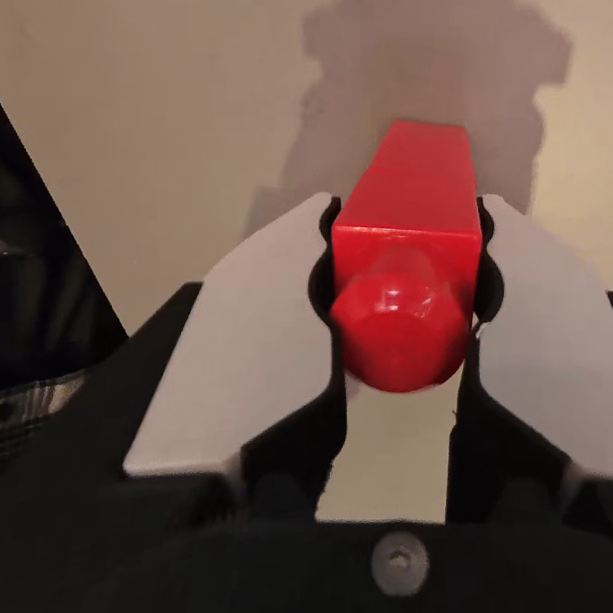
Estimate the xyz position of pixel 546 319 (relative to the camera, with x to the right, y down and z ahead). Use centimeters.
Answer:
(4.4, 0.2, 8.0)

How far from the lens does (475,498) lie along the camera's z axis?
283 mm

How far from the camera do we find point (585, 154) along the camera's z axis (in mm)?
166

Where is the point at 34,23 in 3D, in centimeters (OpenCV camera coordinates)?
(-12.0, -13.2, 23.0)

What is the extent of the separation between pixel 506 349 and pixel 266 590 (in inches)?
1.87

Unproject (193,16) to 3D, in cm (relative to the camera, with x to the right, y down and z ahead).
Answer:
(-4.6, -12.4, 19.9)

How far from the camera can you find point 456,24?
159 millimetres

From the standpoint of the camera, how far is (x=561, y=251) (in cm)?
9.3

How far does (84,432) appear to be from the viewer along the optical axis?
0.251ft

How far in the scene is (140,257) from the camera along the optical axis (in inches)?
11.40

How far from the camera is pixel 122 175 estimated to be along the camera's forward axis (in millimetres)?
261

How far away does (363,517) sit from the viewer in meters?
0.354

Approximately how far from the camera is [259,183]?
9.18 inches
